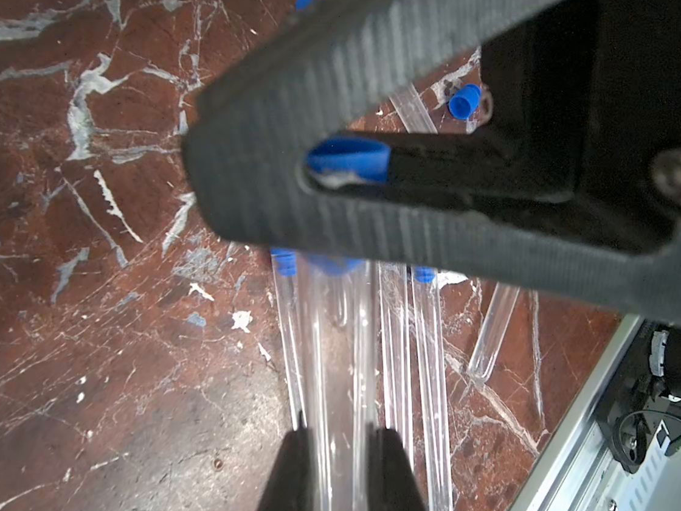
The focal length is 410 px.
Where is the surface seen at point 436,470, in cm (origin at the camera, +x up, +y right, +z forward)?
(-12.0, 5.8, 25.7)

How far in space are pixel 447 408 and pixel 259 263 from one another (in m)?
0.150

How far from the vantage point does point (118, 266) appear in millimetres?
170

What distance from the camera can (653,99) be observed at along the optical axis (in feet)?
0.159

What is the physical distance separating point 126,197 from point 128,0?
0.078 metres

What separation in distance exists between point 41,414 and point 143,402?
0.115 ft

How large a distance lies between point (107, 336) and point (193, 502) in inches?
3.12

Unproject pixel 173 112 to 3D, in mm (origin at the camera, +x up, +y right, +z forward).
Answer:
(59, -73, 177)

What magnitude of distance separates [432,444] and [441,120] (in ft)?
0.608

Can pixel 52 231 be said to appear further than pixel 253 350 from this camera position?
No

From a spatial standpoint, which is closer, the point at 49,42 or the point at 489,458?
the point at 49,42

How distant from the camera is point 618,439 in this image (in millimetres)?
339

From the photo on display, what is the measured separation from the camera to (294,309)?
0.686ft

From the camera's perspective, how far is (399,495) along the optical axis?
0.075 meters

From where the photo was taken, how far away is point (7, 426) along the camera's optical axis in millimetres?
157

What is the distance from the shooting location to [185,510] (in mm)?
189

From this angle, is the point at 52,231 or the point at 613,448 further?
the point at 613,448

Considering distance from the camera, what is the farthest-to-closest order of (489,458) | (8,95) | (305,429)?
(489,458) → (8,95) → (305,429)

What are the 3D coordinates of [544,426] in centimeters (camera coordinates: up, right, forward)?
(-11.6, 15.0, 31.0)

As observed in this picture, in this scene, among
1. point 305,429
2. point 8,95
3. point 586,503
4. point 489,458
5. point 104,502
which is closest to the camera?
point 305,429

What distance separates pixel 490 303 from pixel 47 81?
262mm

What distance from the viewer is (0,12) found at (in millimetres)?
146

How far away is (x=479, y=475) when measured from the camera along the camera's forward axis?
0.913ft
